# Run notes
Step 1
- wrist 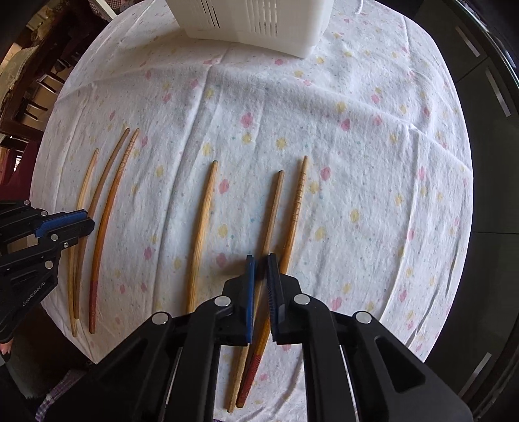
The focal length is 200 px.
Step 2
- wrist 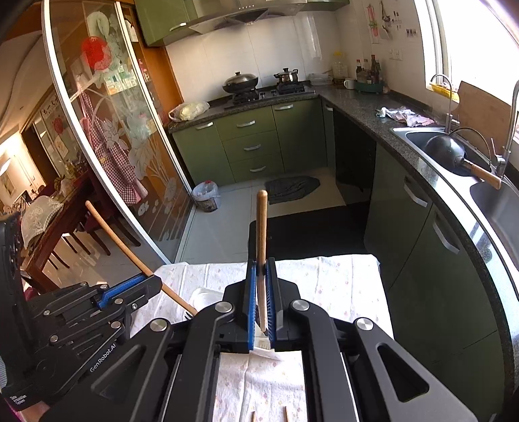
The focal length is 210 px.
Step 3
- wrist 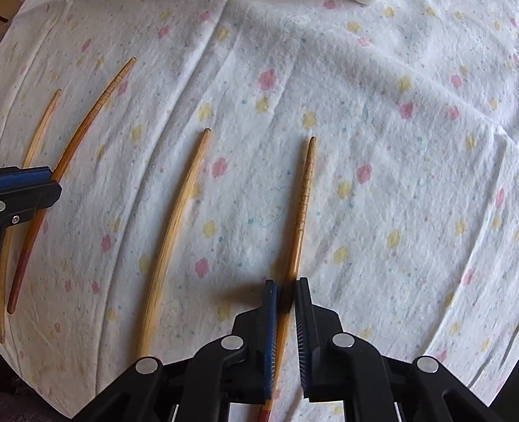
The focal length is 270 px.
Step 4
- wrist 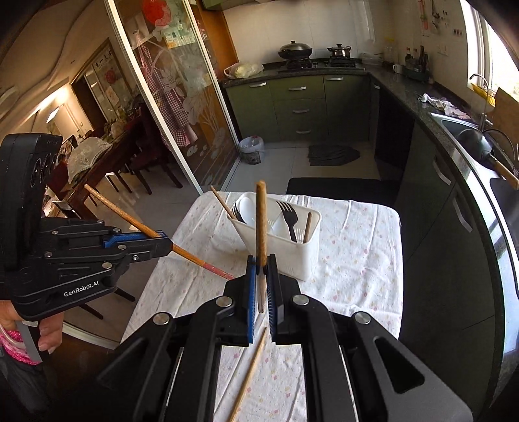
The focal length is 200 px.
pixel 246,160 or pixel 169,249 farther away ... Pixel 246,160
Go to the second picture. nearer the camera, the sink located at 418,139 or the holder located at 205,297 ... The holder
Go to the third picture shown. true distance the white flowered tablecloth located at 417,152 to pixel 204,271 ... 0.122 m
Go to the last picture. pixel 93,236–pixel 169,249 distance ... 0.076 m
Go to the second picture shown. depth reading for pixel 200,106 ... 1.586 m
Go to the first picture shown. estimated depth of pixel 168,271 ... 0.134 m
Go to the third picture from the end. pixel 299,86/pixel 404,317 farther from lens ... Pixel 299,86
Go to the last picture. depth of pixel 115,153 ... 1.539 m
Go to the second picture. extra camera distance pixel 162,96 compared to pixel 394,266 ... 0.780 m
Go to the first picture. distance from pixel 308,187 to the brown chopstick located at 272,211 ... 0.028 m
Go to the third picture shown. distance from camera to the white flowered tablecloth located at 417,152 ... 0.119 m
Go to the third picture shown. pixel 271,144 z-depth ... 0.127 m
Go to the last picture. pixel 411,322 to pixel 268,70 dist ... 2.114 m
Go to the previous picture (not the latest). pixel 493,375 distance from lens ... 0.110 m
